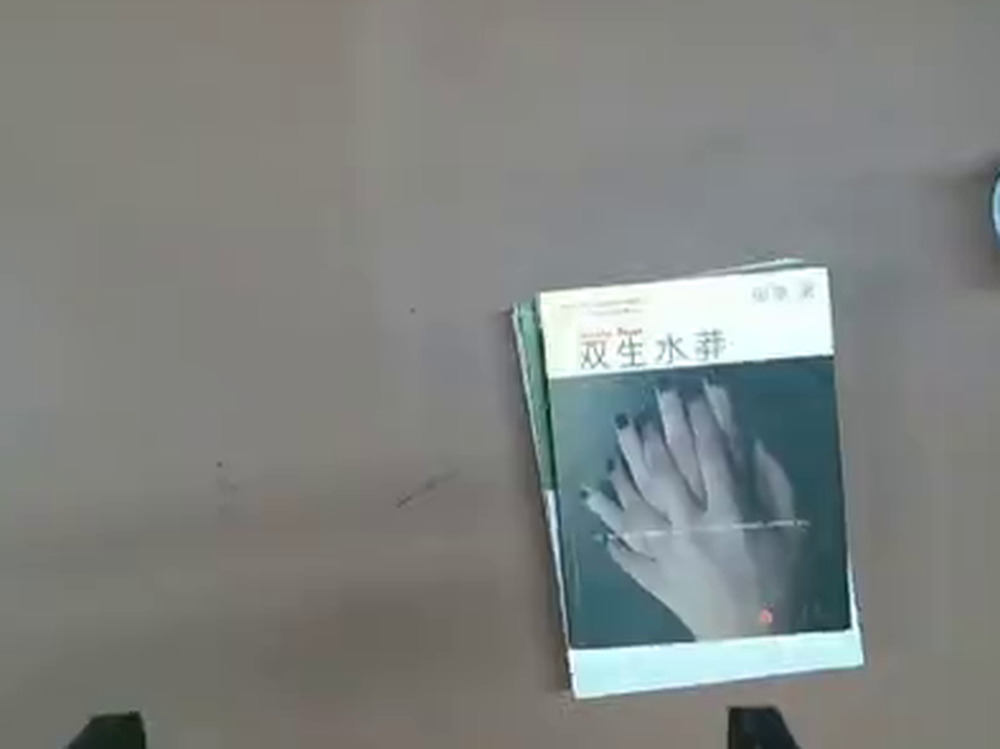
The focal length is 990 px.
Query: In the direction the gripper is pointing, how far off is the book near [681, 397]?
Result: Around 41.5 centimetres forward.
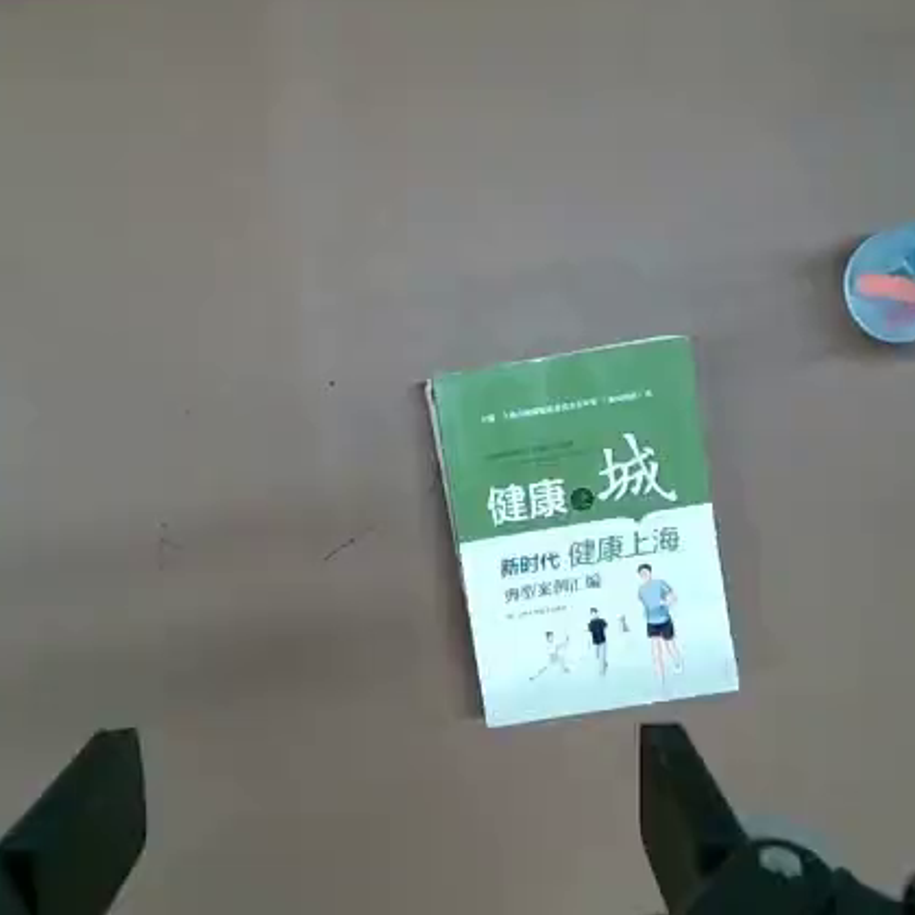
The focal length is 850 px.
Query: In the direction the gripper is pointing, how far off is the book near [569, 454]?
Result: Around 40.6 centimetres forward.
